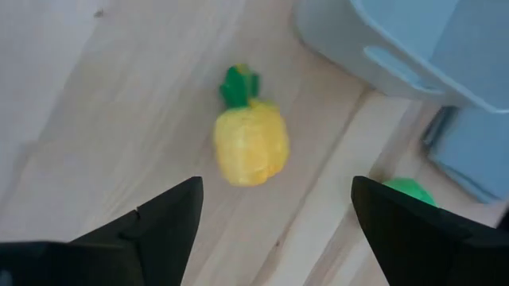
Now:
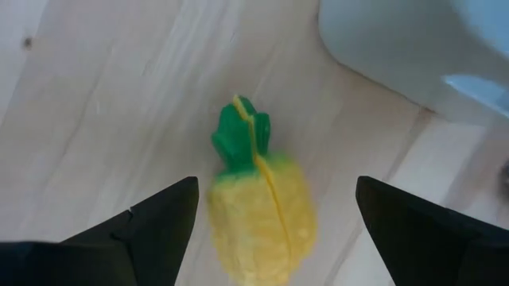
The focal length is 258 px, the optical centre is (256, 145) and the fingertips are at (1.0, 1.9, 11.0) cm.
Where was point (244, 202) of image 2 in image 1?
[242, 126]
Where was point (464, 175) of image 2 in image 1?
[395, 138]
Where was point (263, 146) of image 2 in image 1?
[255, 92]
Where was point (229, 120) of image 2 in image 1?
[231, 74]
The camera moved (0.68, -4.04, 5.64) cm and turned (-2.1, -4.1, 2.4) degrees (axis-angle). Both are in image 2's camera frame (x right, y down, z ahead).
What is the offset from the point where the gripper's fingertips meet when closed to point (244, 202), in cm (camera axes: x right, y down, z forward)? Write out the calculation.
In image 1: (242, 126)
Lens distortion: small
Without the rotation = (242, 126) rotated by (2.1, 4.1, -2.4) degrees = (259, 117)
Parallax in y = 117 - 202 = -85 px
Pixels from centre = 117 - 145 = -28 px
Depth = (focal length * move down - pixels from centre * move ahead) / parallax = (258 * (-4.04) - (-28) * 5.64) / (-85) = (-1042.32 - (-157.92)) / (-85) = -884.4 / (-85) = 10.4 cm
Right of the camera = (x - centre x) * depth / focal length = (244 - 256) * 10.4 / 258 = -0.5 cm
Down from the camera = (y - centre y) * depth / focal length = (202 - 145) * 10.4 / 258 = 2.3 cm
Offset = (right, down, depth) - fingertips = (-0.5, 2.3, 10.4) - (1.0, 1.9, 11.0) = (-1.5, 0.4, -0.6) cm
Between the fingers? yes
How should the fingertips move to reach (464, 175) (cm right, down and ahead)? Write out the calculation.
In image 1: (395, 138)
Lens distortion: small
Without the rotation = (395, 138) rotated by (2.1, 4.1, -2.4) degrees = (420, 122)
Parallax in y = 122 - 175 = -53 px
Pixels from centre = 122 - 145 = -23 px
Depth = (focal length * move down - pixels from centre * move ahead) / parallax = (258 * (-4.04) - (-23) * 5.64) / (-53) = (-1042.32 - (-129.72)) / (-53) = -912.6 / (-53) = 17.2 cm
Right of the camera = (x - centre x) * depth / focal length = (464 - 256) * 17.2 / 258 = 13.9 cm
Down from the camera = (y - centre y) * depth / focal length = (175 - 145) * 17.2 / 258 = 2.0 cm
Offset = (right, down, depth) - fingertips = (13.9, 2.0, 17.2) - (1.0, 1.9, 11.0) = (12.9, 0.1, 6.2) cm
Between the fingers? no
